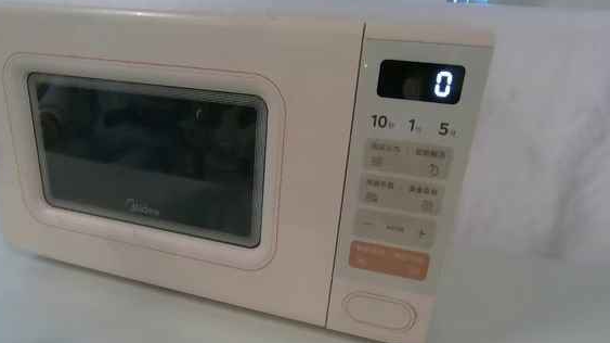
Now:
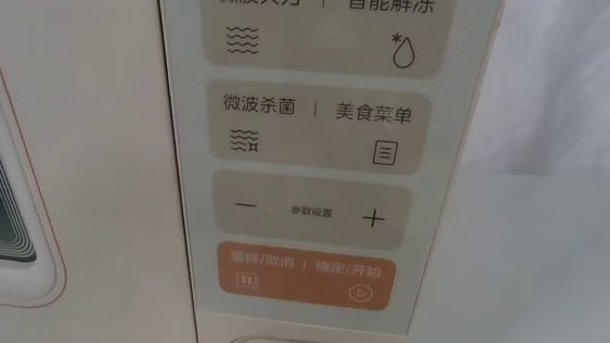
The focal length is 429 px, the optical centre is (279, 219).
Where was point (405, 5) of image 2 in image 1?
[435, 155]
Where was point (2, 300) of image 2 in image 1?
[233, 266]
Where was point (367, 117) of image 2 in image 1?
[420, 192]
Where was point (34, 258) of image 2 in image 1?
[256, 246]
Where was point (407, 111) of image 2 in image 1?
[435, 190]
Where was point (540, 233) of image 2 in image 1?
[539, 291]
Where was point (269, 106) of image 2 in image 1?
[383, 185]
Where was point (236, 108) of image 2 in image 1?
[371, 184]
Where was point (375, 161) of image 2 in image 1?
[423, 209]
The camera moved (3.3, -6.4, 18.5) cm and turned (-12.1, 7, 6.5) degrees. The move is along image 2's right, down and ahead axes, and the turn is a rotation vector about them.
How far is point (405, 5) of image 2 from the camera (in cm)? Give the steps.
In image 1: (435, 155)
Lens distortion: small
Without the rotation = (435, 155) rotated by (12.1, -7, -6.5) degrees = (372, 47)
Disparity in y = 47 - 5 = 42 px
Pixels from centre = 47 - 219 = -172 px
Depth = (focal length · move down - pixels from centre · move ahead) / disparity = (429 · (-6.4) - (-172) · 18.5) / 42 = (-2745.6 - (-3182)) / 42 = 436.4 / 42 = 10.4 cm
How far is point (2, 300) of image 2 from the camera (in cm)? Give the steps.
In image 1: (233, 266)
Lens distortion: small
Without the rotation = (233, 266) rotated by (12.1, -7, -6.5) degrees = (180, 183)
Disparity in x = 180 - 2 = 178 px
Pixels from centre = 180 - 279 = -99 px
Depth = (focal length · move right - pixels from centre · move ahead) / disparity = (429 · 3.3 - (-99) · 18.5) / 178 = (1415.7 - (-1831.5)) / 178 = 3247.2 / 178 = 18.2 cm
